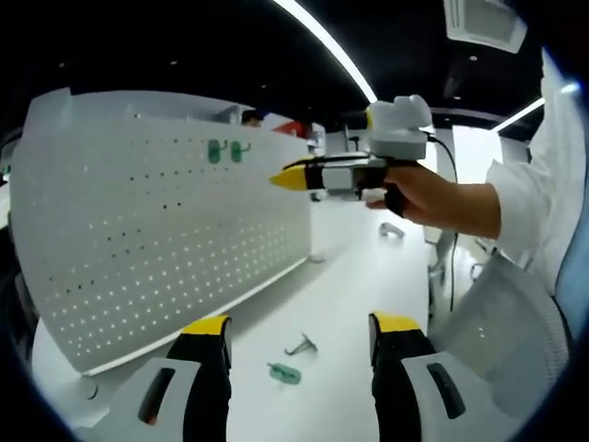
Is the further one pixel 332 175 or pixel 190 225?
pixel 190 225

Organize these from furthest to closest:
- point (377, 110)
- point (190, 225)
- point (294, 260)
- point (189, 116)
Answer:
point (189, 116) → point (294, 260) → point (190, 225) → point (377, 110)

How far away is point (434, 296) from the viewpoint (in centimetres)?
74.0

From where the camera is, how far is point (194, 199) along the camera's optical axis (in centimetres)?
29.7

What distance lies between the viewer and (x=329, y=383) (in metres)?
0.195

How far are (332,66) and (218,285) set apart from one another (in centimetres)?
352.5

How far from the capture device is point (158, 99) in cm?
180.1

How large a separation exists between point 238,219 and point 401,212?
29.7 centimetres

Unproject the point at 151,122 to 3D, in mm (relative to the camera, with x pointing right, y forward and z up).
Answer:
(-222, 206, 157)

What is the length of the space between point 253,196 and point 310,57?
3.054 meters

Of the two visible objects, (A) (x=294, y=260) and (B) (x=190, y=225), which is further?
(A) (x=294, y=260)

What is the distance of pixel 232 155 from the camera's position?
0.349 metres

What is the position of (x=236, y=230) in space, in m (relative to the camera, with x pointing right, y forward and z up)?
(-0.120, 0.381, -0.010)

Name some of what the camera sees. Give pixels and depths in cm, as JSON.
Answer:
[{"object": "table", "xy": [367, 296], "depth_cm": 39.3}]

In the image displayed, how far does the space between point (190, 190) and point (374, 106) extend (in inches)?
11.53

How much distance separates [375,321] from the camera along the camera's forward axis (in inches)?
3.55

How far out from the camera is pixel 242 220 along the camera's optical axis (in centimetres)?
39.2

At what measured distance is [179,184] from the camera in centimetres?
27.1
